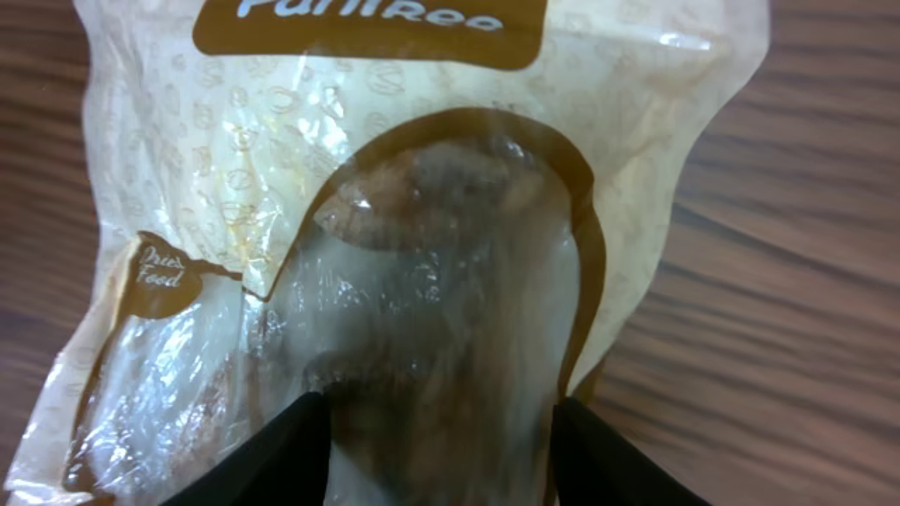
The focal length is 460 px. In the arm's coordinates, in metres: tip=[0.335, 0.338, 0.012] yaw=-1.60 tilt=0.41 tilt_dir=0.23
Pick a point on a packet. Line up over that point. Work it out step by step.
Packet: pixel (386, 167)
Where the gripper would land: (446, 411)
Error right in the picture ≈ -0.015 m
Error up in the picture ≈ 0.052 m
Picture right, in the arm's axes = (cos(yaw), sin(yaw)) = (cos(-1.60), sin(-1.60)) = (-0.029, -1.000)
Picture up, in the arm's axes = (-sin(yaw), cos(yaw)) = (1.000, -0.029)
Move = error right × picture right + error up × picture up = -0.015 × (-0.029, -1.000) + 0.052 × (1.000, -0.029) = (0.052, 0.013) m
Target = tip + move = (0.335, 0.338) + (0.052, 0.013) = (0.387, 0.351) m
Distance to move = √(0.052² + 0.013²) = 0.054 m
Lined up before moving (within 0.02 m)? 0.054 ≥ 0.02, so no
